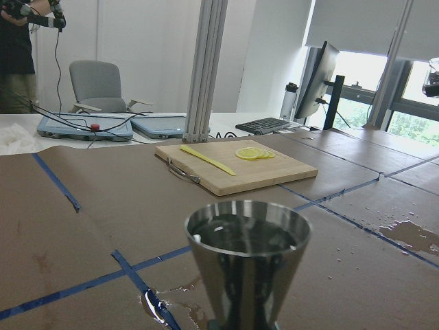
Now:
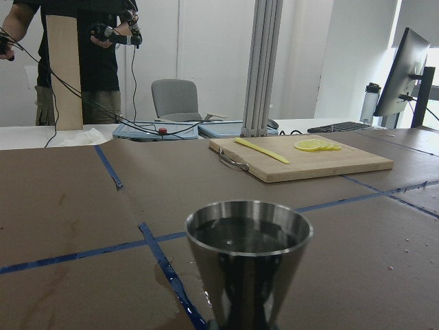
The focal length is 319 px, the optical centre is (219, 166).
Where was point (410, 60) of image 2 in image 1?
[326, 69]
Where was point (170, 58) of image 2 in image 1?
[89, 36]
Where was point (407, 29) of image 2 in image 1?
[326, 42]
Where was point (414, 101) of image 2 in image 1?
[327, 104]
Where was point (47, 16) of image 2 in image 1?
out of view
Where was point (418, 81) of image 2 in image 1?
[331, 87]
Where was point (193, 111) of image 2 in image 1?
[116, 95]
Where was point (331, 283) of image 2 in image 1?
[290, 297]
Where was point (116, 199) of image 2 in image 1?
[79, 223]
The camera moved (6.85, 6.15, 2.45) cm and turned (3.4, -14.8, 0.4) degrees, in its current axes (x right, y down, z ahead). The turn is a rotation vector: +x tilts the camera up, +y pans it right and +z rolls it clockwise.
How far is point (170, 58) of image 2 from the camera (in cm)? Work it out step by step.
Same point in image 1: (89, 36)
Lens distortion: small
With the camera's turn undone = (89, 36) rotated by (-3.4, 14.8, -0.4) degrees = (179, 66)
Shift in x = 179 - 170 = 9 px, too small to triangulate
Estimated depth ≈ 260.9 cm
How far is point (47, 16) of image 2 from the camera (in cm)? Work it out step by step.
Same point in image 1: out of view, so can't triangulate
Estimated depth ≈ 106.2 cm
